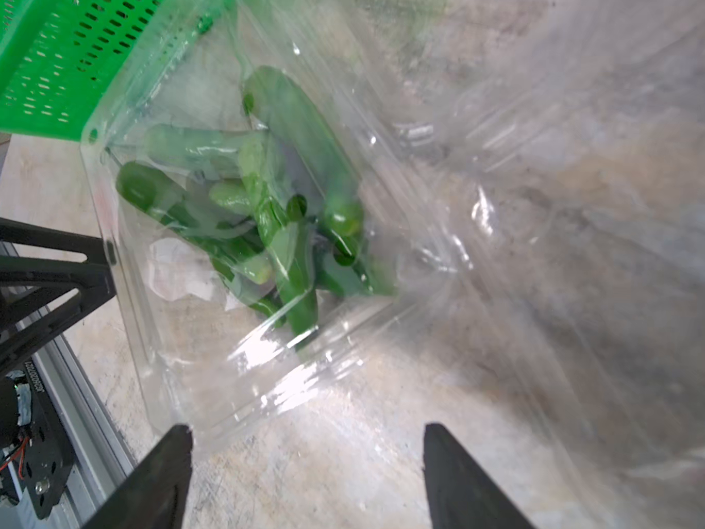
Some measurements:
What planar nudge makes the fingers point straight at the green basket at <40, 22>?
1) right 6 in, up 4 in 2) left 6 in, down 4 in 3) right 6 in, down 4 in 4) left 6 in, up 4 in
4)
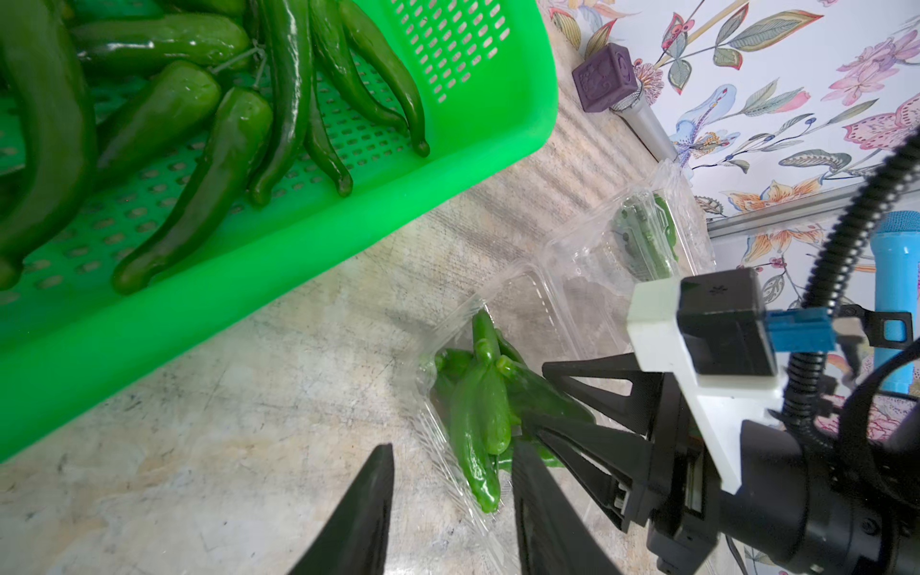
What planar nudge makes the fingers point straight at the green basket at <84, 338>?
1) left 3 in, up 2 in 2) left 3 in, down 2 in 3) right 3 in, up 2 in 4) right 3 in, down 2 in
1)
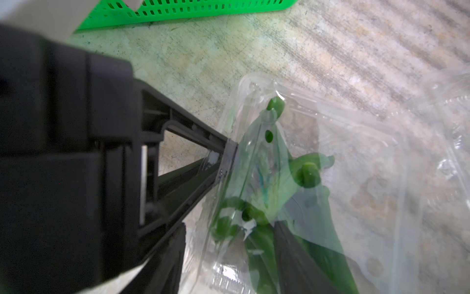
What planar nudge makes the fingers point straight at the green perforated basket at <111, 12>?
1) left 5 in, down 5 in 2) right 5 in, down 5 in 3) left 5 in, up 5 in 4) right 5 in, up 5 in
3)
